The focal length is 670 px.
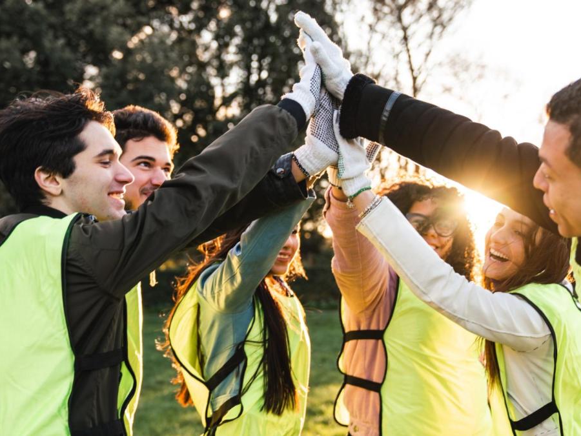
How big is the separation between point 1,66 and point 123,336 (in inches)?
636

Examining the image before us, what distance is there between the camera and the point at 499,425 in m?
3.15

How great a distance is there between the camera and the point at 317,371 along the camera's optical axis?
11.4m

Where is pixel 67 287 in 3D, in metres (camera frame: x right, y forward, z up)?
(-0.71, 2.11, -0.22)

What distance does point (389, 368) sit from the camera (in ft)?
10.4

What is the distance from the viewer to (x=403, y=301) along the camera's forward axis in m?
3.20

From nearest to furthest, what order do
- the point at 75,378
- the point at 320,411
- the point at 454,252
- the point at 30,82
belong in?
the point at 75,378, the point at 454,252, the point at 320,411, the point at 30,82

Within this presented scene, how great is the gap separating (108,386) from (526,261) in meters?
1.87

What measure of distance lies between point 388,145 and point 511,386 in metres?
1.16

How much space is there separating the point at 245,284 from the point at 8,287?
1158 mm

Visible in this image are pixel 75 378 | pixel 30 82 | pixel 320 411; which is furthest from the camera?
pixel 30 82

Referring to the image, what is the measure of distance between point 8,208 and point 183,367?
1566cm

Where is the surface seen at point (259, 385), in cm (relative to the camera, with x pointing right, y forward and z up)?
(-15, 323, -81)

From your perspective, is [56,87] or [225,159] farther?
[56,87]

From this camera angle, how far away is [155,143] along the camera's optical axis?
12.2ft

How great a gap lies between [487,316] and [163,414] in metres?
6.65

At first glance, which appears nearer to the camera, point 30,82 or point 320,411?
point 320,411

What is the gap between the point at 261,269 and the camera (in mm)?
3001

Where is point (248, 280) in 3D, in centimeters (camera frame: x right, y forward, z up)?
(-19, 300, -28)

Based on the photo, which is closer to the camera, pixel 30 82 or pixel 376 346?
pixel 376 346

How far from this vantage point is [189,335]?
3.33 m

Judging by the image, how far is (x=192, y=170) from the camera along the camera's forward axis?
2289 mm

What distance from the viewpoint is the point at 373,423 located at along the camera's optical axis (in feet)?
10.5
